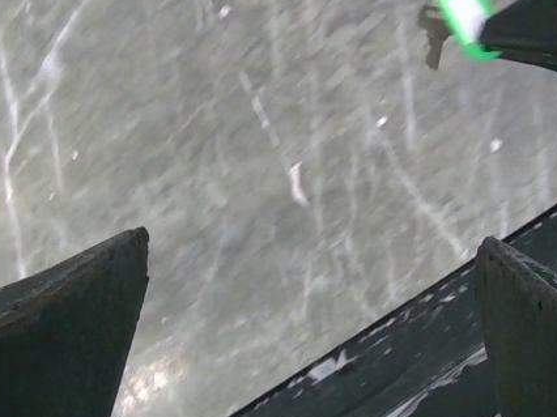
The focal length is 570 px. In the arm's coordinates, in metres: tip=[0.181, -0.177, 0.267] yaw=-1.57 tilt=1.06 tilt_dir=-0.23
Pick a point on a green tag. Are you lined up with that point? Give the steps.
Green tag: at (462, 1)
Spot straight below the gripper: (186, 246)
Gap right in the picture ~ 0.103 m
Gap up in the picture ~ 0.118 m
Picture right, in the arm's axes = (cos(yaw), sin(yaw)) = (cos(-1.57), sin(-1.57)) = (0.001, -1.000)
Picture up, in the arm's axes = (-sin(yaw), cos(yaw)) = (1.000, 0.001)
Move = gap right * picture right + gap up * picture up = 0.103 * (0.001, -1.000) + 0.118 * (1.000, 0.001) = (0.118, -0.103) m
Target = tip + move = (0.181, -0.177) + (0.118, -0.103) = (0.299, -0.280) m
Length of the move = sqrt(0.118**2 + (-0.103)**2) = 0.157 m
Lined up (within 0.02 m)? 0.157 >= 0.02, so no
